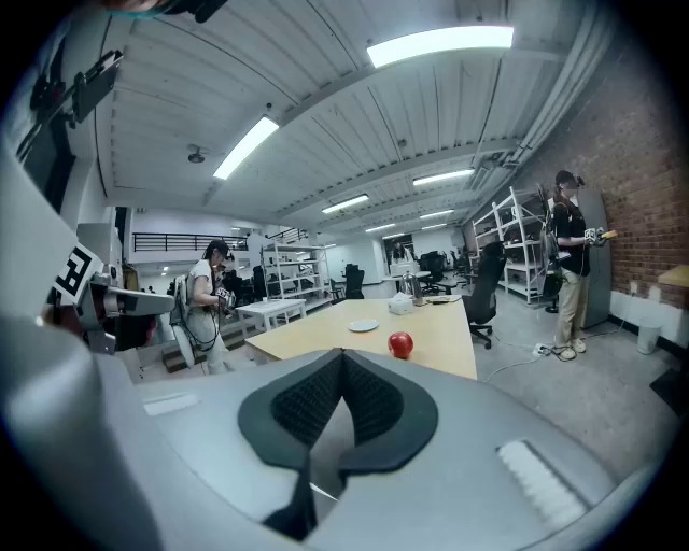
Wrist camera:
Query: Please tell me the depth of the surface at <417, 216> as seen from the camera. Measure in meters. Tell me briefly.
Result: Estimated at 4.94 m.
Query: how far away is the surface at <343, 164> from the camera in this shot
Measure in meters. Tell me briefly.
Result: About 2.50 m.
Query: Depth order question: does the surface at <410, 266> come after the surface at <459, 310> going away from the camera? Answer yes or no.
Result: yes
